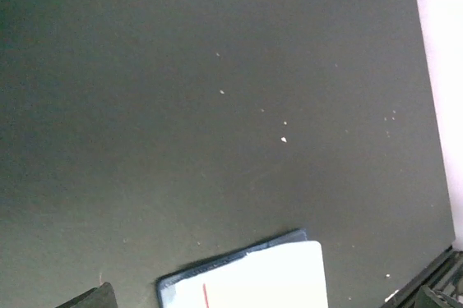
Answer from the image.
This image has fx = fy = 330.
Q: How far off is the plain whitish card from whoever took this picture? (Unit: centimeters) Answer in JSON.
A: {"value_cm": 26}
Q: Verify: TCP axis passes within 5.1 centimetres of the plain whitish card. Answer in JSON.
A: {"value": false}
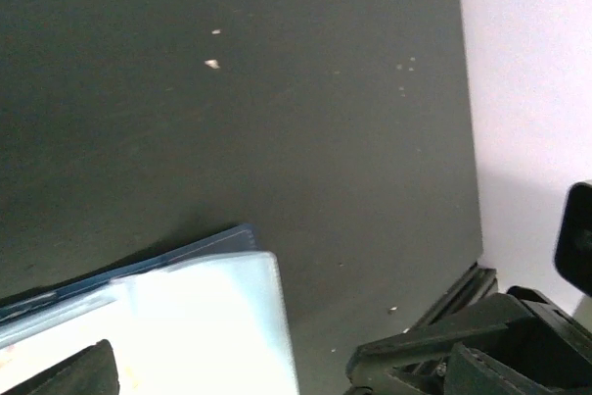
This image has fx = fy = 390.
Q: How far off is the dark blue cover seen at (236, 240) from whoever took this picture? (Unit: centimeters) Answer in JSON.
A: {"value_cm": 20}
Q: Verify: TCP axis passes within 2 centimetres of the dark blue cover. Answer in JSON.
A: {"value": false}
